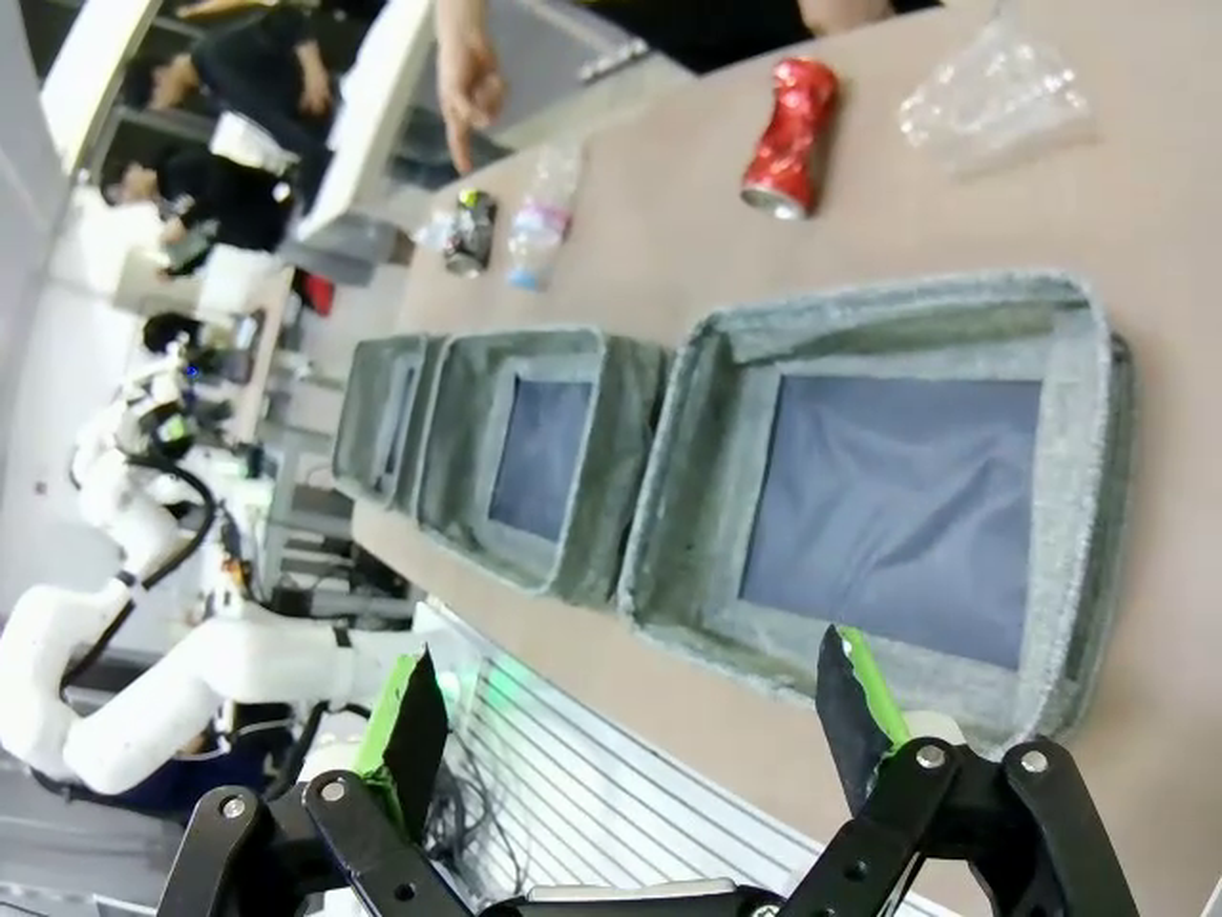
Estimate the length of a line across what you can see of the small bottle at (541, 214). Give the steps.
Physical size ≈ 5.7 cm
Edge pixels: (519, 206), (568, 224)
Size in the image = √((568 - 519)² + (224 - 206)²) = 52 px
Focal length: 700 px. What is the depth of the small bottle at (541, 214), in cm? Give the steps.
Depth = focal length · physical size / size in the image = 700 · 5.7 / 52 = 76.7 cm
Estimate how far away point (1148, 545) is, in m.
0.275
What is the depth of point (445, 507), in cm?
75.5
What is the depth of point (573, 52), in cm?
277.1
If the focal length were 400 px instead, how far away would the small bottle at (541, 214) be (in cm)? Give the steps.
Depth = focal length · physical size / size in the image = 400 · 5.7 / 52 = 43.8 cm
